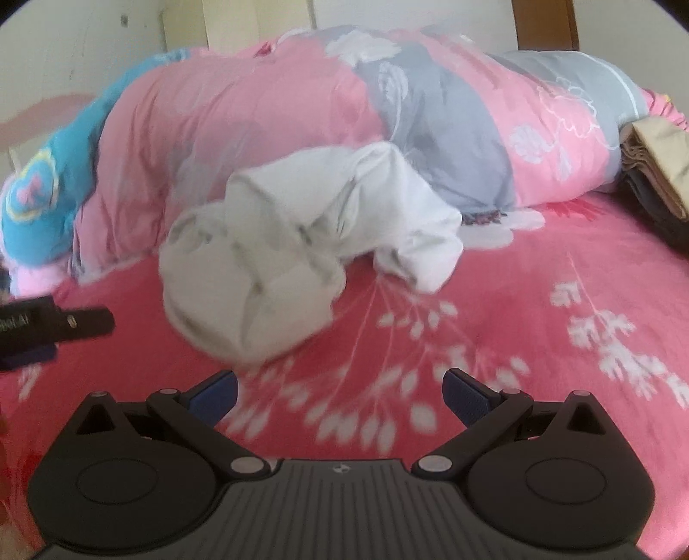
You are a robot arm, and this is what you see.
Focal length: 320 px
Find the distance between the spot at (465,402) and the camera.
Depth: 10.9 centimeters.

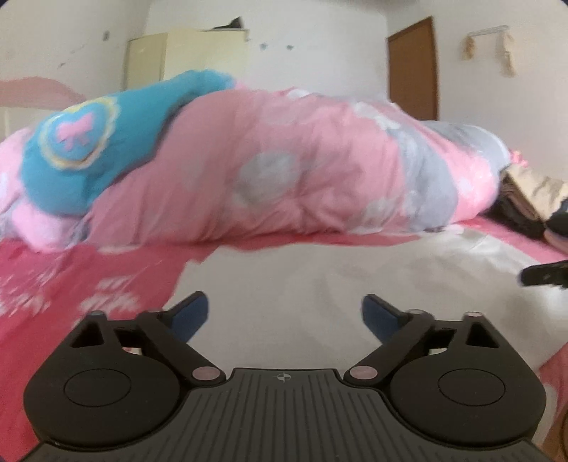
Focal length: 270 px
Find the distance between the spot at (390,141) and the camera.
Depth: 43.0 centimeters.

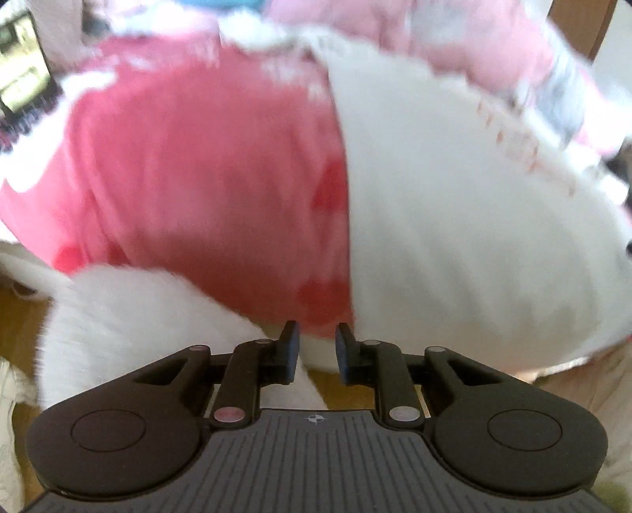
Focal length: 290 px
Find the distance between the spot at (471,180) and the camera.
Depth: 20.2 centimeters.

